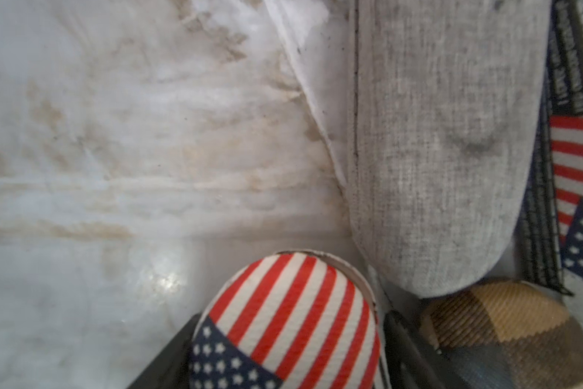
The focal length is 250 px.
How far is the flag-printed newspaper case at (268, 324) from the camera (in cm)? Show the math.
Physical size ≈ 5.0 cm
Endpoints: (198, 324), (376, 324)
Size in the image = 376 − 198 = 178 px
Depth = focal length × physical size / size in the image = 250 × 5.0 / 178 = 7.0 cm
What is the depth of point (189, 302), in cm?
9.2
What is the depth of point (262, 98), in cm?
9.4
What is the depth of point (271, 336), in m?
0.065
